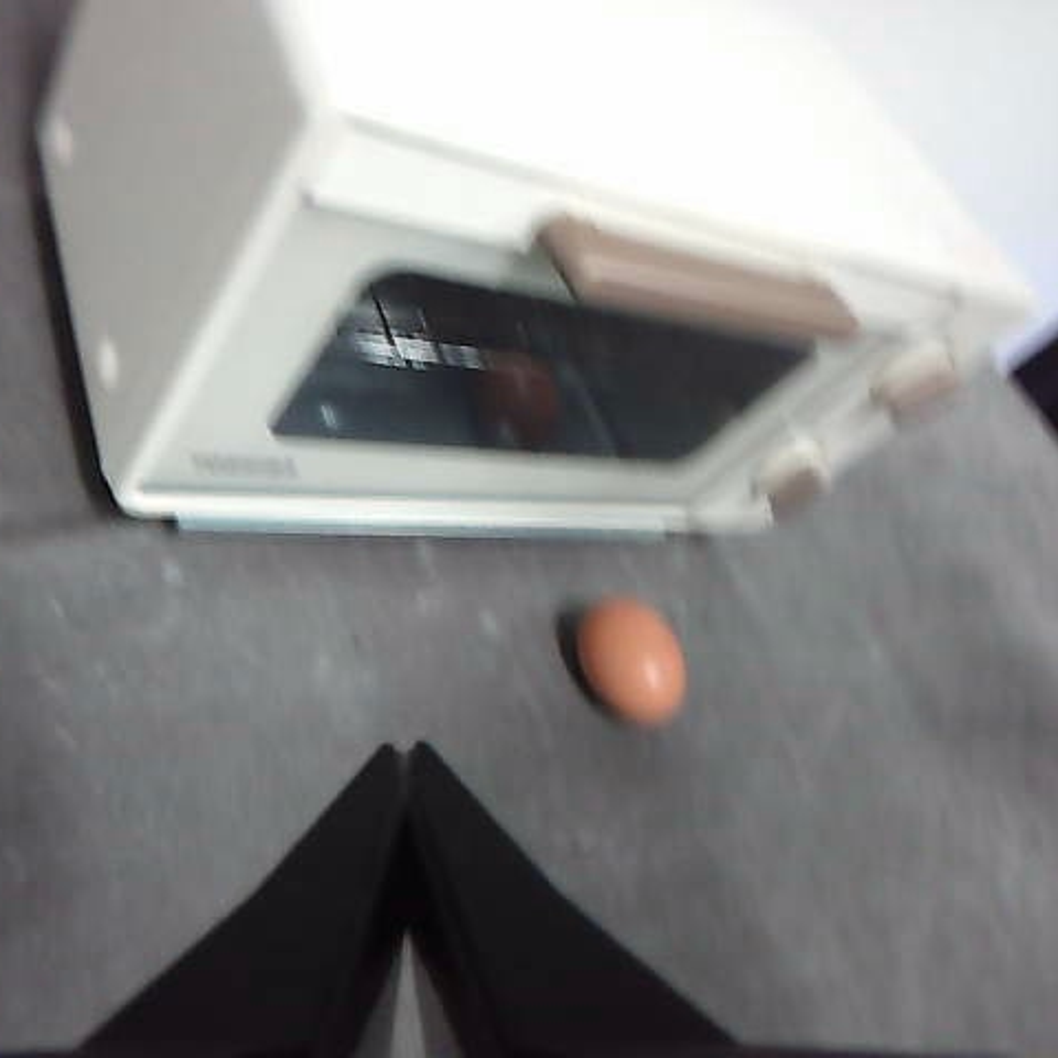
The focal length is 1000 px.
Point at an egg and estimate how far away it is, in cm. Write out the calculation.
Location: (627, 649)
Edge pixels: (594, 604), (670, 718)
Size in pixels = sqrt((670 - 594)^2 + (718 - 604)^2) = 137 px
Physical size: about 6.1 cm
Distance from the camera = focal length * physical size / size in pixels = 1000 * 6.1 / 137 = 44.5 cm
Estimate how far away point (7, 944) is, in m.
0.29
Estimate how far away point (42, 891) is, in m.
0.30
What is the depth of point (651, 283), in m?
0.30
